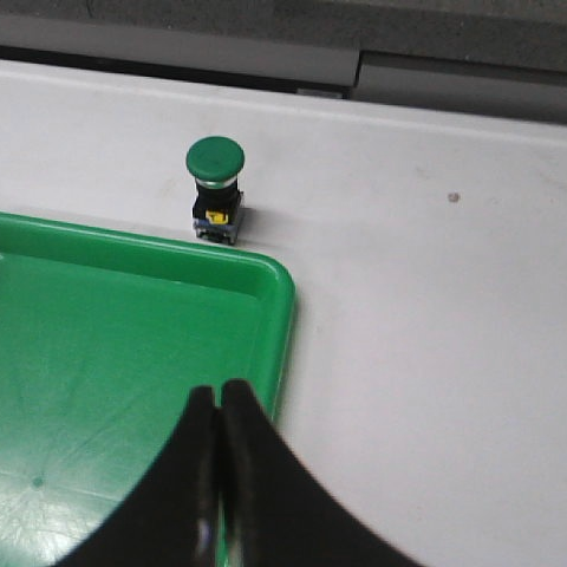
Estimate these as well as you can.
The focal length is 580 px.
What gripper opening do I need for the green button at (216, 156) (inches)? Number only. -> 1.4
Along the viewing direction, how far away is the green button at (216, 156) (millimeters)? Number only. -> 373
